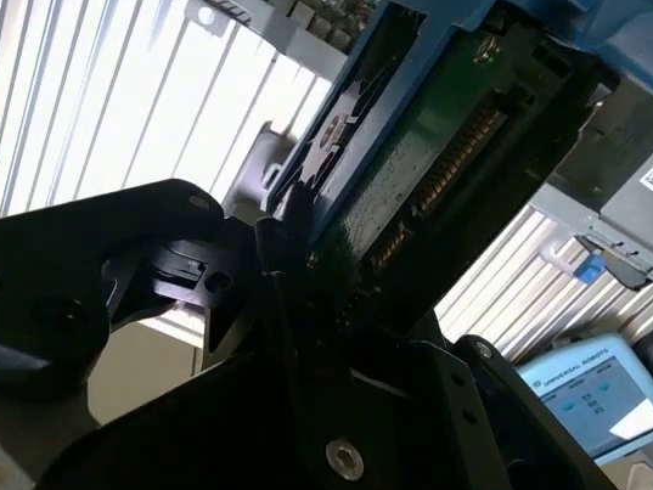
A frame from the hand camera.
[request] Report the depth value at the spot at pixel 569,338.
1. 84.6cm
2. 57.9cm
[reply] 2
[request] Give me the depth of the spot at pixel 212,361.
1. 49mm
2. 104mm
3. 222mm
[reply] 2
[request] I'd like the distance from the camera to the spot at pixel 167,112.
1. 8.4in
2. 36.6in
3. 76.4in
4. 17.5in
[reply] 4
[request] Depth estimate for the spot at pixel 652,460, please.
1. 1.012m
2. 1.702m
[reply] 1
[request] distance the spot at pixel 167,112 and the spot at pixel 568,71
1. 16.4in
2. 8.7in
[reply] 1
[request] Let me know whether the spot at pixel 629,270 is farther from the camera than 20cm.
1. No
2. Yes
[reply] 2
